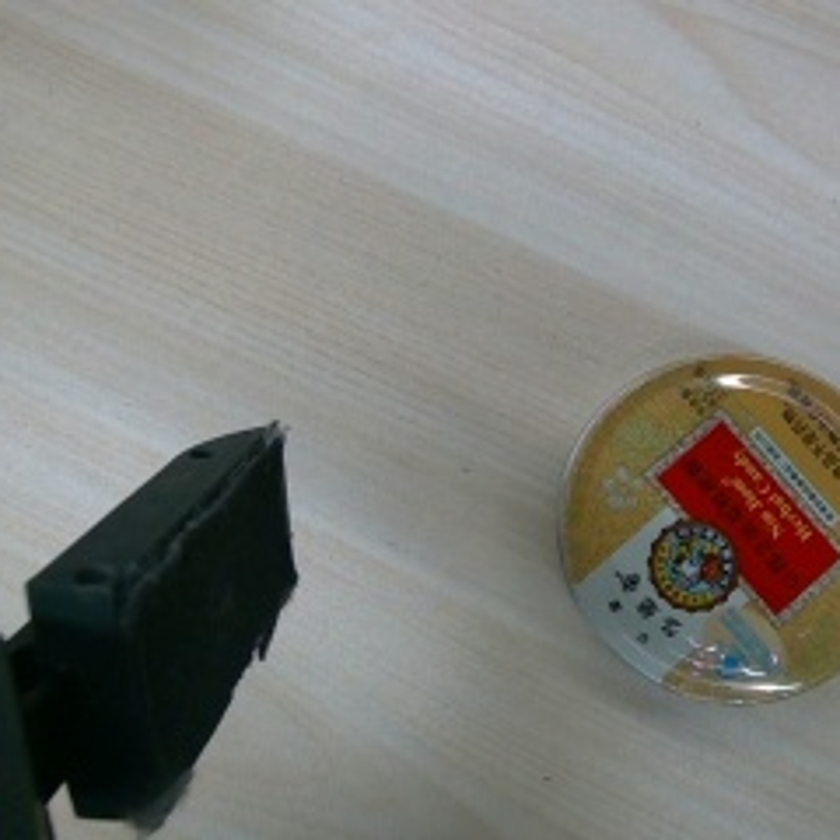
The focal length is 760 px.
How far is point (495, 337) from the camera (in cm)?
17.9
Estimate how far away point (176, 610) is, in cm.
6.9
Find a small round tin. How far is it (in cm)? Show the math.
Location: (733, 481)
Endpoints: (719, 697), (740, 358)
Apparent span = sqrt((740 - 719)^2 + (697 - 358)^2) = 340 px
True span: about 6.8 cm
Depth = focal length * true span / apparent span = 760 * 6.8 / 340 = 15.2 cm
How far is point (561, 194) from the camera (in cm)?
18.2
